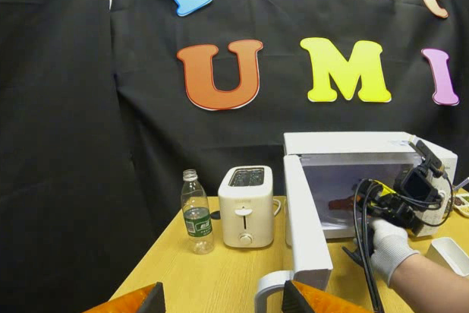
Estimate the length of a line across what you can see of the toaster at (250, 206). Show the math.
Actual size ≈ 11.5 cm
Edges: (220, 209), (272, 205)
Apparent size = √((272 - 220)² + (209 - 205)²) = 52 px
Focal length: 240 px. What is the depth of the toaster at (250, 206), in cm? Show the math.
Distance = focal length · actual size / apparent size = 240 · 11.5 / 52 = 53.1 cm
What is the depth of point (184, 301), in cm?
39.8
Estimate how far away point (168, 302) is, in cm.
39.5
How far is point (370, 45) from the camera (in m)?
0.689
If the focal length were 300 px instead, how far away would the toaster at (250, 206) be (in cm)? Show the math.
Distance = focal length · actual size / apparent size = 300 · 11.5 / 52 = 66.3 cm
